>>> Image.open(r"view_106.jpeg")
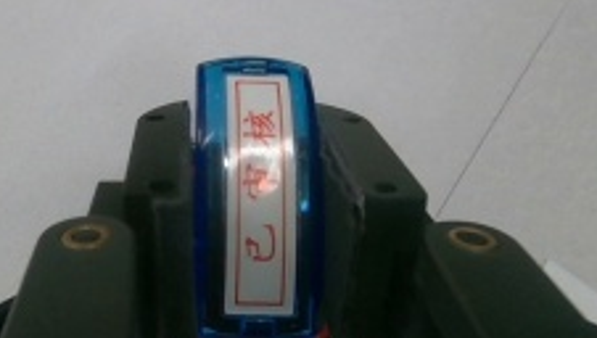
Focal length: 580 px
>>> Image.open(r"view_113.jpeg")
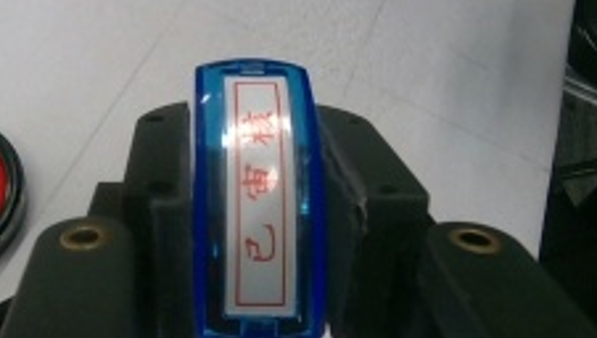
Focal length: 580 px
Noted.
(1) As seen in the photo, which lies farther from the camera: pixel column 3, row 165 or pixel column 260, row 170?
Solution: pixel column 3, row 165
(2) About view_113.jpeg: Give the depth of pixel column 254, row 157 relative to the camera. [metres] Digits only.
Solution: 0.098
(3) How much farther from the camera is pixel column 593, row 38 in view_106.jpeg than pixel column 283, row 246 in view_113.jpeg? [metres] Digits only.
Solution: 0.100
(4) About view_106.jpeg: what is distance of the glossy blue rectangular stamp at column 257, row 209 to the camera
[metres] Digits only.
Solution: 0.099
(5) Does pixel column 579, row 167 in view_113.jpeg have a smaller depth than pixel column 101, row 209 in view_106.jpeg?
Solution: no
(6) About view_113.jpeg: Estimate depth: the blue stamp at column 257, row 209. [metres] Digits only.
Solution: 0.097
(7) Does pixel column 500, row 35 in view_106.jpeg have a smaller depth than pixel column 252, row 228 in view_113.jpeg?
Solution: no
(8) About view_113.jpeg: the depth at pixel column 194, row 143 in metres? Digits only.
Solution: 0.100
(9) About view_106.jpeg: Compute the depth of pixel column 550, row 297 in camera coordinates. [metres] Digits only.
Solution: 0.072
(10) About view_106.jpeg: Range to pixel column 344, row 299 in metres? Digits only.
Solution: 0.091
